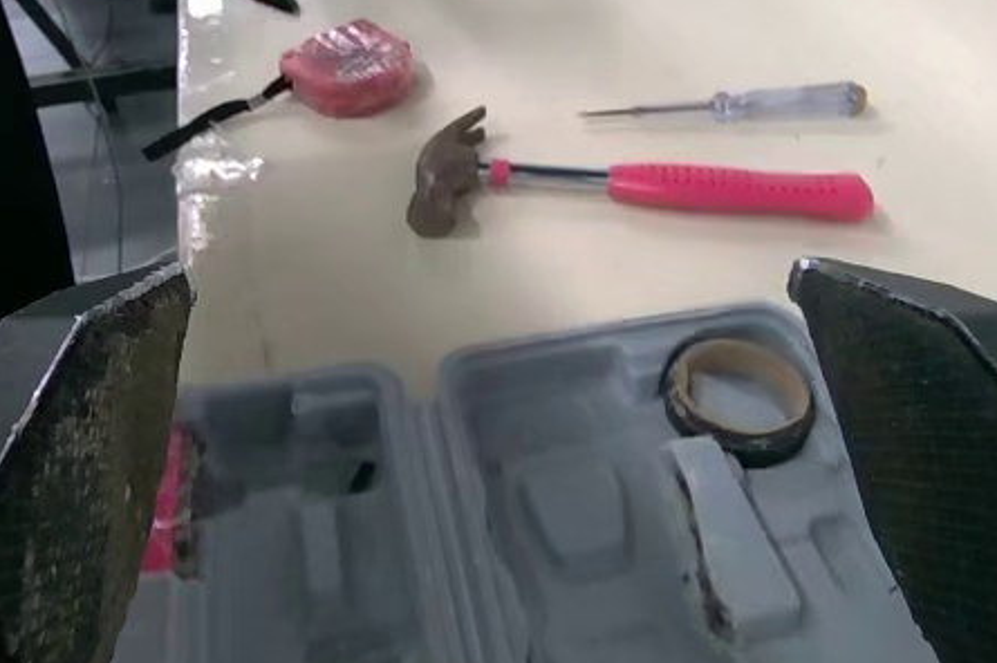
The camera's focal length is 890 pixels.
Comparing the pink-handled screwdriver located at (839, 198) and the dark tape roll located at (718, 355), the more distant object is the pink-handled screwdriver.
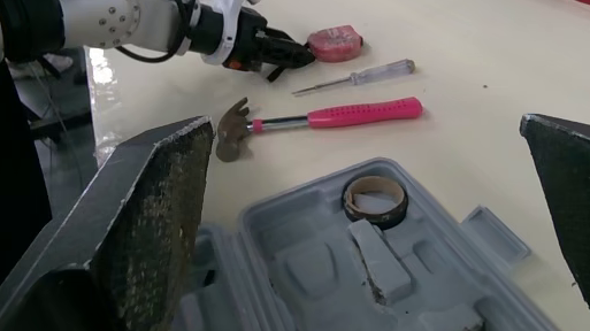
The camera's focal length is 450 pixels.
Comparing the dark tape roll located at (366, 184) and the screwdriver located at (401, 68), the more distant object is the screwdriver.
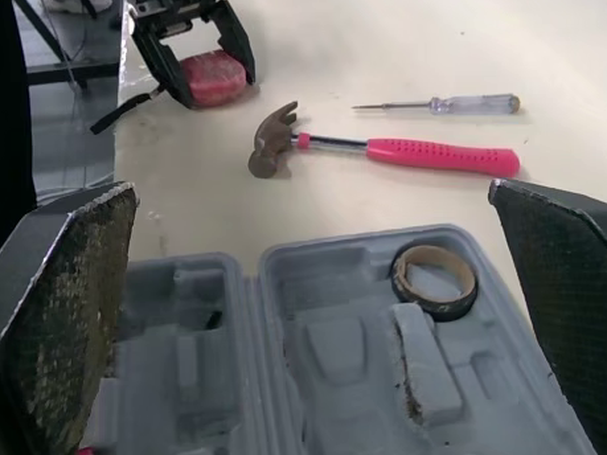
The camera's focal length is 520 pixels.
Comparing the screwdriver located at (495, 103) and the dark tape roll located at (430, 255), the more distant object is the screwdriver.
